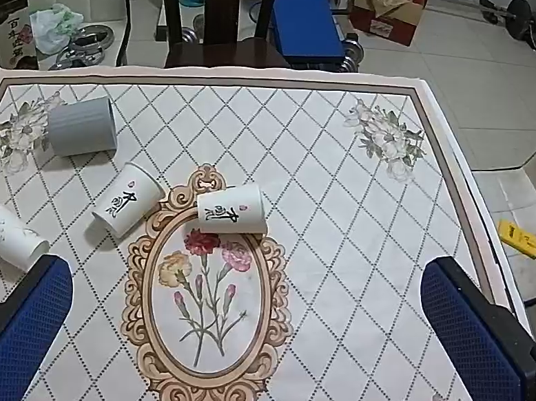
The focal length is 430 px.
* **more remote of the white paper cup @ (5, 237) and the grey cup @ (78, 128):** the grey cup
